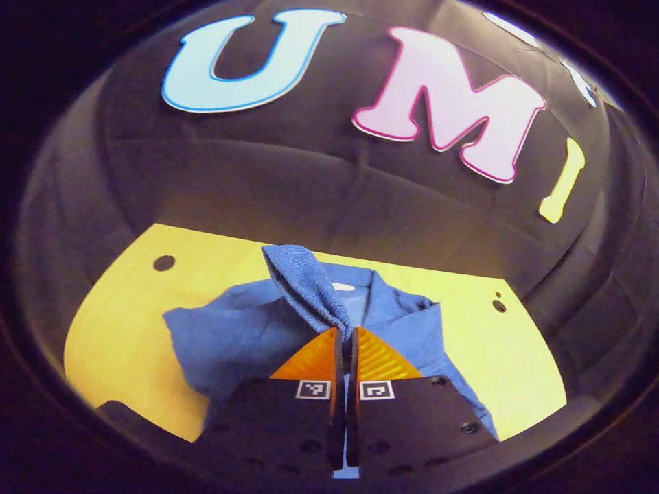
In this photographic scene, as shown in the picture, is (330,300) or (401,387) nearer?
(401,387)

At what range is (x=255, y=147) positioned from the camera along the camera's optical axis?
334mm

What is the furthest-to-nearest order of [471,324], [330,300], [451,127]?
[471,324]
[451,127]
[330,300]

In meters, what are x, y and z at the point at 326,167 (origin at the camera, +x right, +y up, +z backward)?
(-0.007, 0.160, -0.366)

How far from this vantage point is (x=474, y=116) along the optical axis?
25.3 centimetres

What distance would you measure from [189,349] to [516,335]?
68.4 centimetres

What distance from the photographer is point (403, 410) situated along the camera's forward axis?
0.164 feet

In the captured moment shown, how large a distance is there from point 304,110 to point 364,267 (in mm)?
398

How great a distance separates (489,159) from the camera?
12.17 inches

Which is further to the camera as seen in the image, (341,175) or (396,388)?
(341,175)

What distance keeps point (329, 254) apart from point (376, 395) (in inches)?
18.33

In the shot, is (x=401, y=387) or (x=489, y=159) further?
(x=489, y=159)

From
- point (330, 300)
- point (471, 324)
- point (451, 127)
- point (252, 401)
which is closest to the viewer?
point (252, 401)

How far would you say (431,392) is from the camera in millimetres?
57

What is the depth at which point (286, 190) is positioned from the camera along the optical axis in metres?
0.40

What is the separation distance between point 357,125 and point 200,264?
432 millimetres

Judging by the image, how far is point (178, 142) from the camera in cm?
30.7

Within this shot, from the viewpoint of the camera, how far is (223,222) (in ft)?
1.51

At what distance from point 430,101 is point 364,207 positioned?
0.27 m

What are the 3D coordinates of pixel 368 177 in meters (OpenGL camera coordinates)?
(0.070, 0.145, -0.376)

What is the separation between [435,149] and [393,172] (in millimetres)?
93

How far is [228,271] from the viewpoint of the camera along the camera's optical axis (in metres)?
0.41

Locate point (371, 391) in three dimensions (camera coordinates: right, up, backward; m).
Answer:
(0.015, -0.061, -0.064)
